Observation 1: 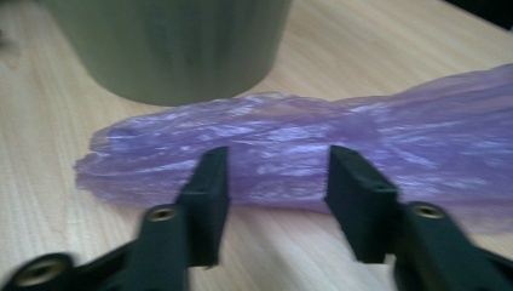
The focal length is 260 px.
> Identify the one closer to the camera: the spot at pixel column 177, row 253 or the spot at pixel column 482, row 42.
spot at pixel column 177, row 253
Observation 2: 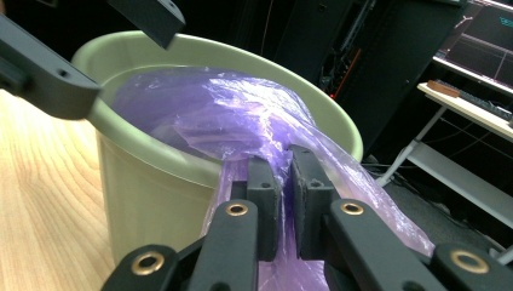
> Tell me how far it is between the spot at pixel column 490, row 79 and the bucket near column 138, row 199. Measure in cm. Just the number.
189.9
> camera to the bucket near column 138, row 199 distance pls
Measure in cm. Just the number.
15.7
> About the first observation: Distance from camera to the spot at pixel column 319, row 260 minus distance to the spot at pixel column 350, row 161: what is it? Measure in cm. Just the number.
4.8
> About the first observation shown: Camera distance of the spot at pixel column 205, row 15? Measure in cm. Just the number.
13.9
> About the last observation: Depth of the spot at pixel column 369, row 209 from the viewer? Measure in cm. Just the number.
6.7
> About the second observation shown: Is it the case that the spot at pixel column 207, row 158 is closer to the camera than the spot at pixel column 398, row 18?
yes
